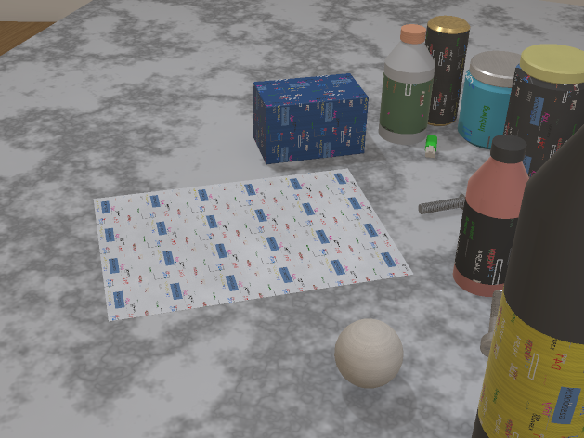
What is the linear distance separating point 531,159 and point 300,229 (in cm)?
28.5

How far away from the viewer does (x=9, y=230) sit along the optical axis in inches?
33.79

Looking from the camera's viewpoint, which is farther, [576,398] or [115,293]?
[115,293]

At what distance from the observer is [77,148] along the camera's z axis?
39.48 inches

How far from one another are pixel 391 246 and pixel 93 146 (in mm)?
400

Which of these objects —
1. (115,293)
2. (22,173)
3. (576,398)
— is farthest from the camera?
(22,173)

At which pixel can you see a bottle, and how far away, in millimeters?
(407, 88), 987 millimeters

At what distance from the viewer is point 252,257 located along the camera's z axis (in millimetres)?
828

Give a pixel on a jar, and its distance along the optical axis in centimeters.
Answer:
(549, 99), 89.2 centimeters

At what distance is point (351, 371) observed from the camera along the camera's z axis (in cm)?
65.6

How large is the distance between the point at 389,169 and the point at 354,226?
132 mm

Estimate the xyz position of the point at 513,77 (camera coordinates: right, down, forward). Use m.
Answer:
(0.252, -0.161, 0.930)

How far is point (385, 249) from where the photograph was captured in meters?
0.845

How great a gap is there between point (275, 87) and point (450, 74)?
22.6 centimetres

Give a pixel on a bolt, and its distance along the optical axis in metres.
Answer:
(442,205), 0.893 metres

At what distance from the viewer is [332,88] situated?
3.219 ft

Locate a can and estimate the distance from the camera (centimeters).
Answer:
(447, 66), 102.1 centimeters

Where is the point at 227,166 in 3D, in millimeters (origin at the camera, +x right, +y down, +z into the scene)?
(-76, -62, 976)

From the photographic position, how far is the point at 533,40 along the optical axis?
132.9cm

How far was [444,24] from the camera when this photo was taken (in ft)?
3.307
